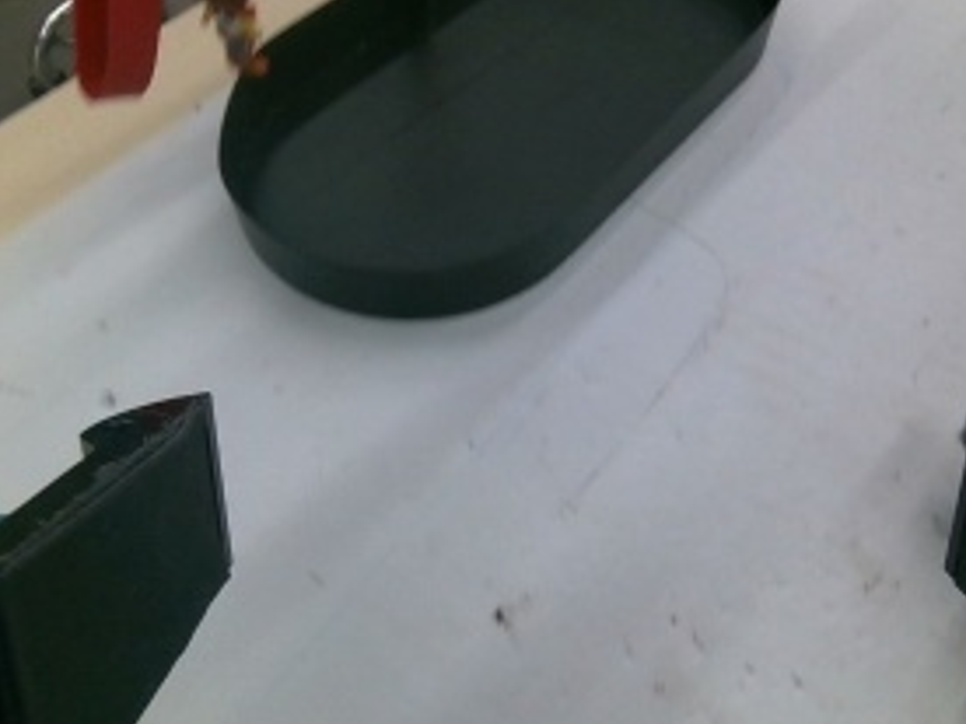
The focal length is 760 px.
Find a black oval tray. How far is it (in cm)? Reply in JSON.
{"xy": [481, 96], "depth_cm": 34.6}
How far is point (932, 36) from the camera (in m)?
0.38
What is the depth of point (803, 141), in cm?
33.8
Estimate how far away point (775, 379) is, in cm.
27.4
